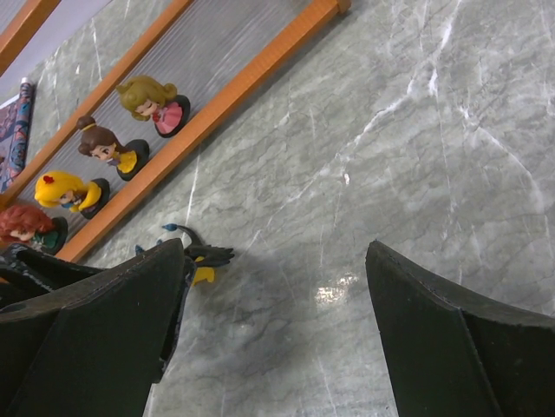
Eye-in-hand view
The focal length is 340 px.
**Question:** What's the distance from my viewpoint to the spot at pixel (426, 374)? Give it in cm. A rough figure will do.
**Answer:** 9

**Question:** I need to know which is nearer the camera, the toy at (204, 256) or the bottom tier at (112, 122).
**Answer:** toy

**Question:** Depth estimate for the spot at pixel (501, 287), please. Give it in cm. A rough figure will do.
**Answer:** 20

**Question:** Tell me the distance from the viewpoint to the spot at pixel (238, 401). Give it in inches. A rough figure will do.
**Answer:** 10

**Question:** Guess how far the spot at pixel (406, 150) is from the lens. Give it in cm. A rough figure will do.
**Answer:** 24

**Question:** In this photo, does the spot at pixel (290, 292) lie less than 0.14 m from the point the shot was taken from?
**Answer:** nope

